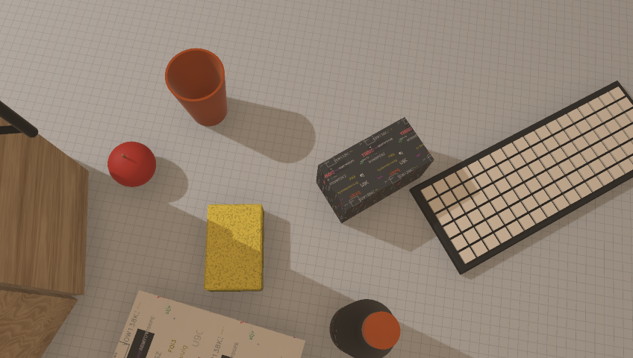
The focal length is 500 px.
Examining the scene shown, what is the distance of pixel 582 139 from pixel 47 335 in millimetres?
745

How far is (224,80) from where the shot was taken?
61.5 centimetres

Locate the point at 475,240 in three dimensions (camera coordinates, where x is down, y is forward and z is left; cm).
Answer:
(8.1, 65.2, -20.9)

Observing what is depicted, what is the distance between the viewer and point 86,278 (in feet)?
2.09

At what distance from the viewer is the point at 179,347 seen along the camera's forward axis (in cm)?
59.0

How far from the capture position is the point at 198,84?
68.7 cm

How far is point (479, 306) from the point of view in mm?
645

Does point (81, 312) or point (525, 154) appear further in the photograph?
point (525, 154)

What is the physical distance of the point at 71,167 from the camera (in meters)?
0.62

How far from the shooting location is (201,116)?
2.165ft

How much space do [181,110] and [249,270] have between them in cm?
25.5

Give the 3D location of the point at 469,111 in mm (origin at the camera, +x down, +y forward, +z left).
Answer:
(-98, 724, -223)

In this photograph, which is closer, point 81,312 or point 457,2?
point 81,312

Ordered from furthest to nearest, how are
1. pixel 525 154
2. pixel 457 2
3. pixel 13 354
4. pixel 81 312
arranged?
pixel 457 2
pixel 525 154
pixel 81 312
pixel 13 354

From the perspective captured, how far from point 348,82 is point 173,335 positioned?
1.370ft

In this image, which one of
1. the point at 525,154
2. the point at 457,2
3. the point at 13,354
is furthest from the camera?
the point at 457,2

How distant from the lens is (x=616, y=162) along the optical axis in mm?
693

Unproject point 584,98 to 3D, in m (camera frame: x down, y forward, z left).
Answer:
(-0.117, 0.721, -0.389)

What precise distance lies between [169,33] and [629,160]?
0.69 metres

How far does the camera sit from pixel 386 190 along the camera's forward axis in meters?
0.63

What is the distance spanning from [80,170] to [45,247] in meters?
0.14

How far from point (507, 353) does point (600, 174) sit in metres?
0.28
